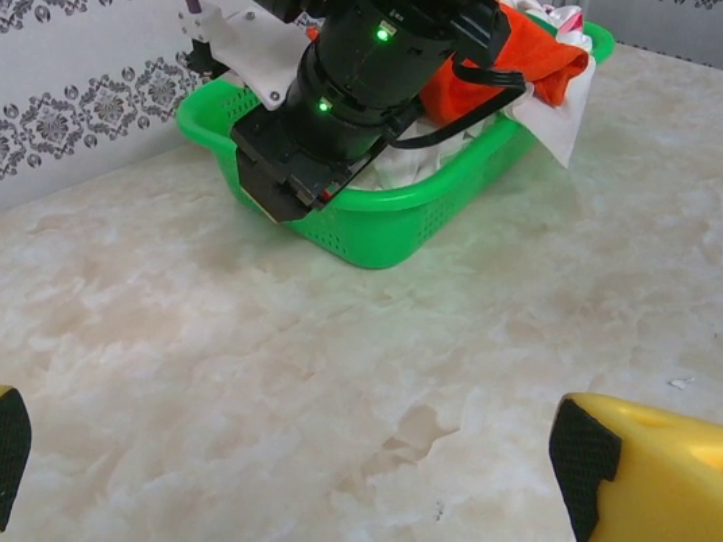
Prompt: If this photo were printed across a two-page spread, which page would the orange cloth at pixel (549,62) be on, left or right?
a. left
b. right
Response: b

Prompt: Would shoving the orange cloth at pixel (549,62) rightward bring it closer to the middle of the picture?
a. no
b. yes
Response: a

